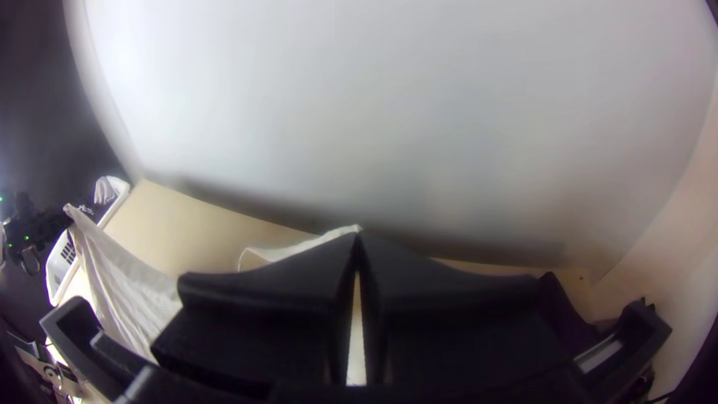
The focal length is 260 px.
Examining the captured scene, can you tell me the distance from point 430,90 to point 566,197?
1.098ft

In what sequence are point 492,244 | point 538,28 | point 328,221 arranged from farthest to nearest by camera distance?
point 328,221, point 492,244, point 538,28

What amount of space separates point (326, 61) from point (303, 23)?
0.07m

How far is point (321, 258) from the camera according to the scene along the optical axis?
6.5 cm

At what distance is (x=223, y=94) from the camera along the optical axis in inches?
17.69

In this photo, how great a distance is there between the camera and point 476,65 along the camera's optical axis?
292 mm

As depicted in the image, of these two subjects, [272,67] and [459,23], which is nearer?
[459,23]

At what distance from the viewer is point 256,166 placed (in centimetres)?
55.5

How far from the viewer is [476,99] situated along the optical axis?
0.32 meters

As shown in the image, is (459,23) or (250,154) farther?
(250,154)

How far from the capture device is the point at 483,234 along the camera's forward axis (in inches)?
19.13

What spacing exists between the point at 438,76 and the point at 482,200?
242mm

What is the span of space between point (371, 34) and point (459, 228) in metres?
0.40

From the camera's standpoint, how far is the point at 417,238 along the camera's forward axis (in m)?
0.55

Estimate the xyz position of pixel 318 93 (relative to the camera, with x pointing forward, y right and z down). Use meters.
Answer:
(0.392, -0.066, -0.125)

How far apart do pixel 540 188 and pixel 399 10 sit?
374 millimetres

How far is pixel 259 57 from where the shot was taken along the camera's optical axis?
1.230ft

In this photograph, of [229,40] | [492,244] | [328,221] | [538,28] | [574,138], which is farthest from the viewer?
[328,221]

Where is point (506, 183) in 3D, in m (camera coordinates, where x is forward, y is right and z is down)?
(0.394, 0.255, 0.021)

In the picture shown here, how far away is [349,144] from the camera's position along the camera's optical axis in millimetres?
440

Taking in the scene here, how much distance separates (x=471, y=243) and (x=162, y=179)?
3.559ft

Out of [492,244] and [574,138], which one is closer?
[574,138]

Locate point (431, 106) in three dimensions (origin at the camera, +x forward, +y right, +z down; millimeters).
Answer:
(353, 103, -94)
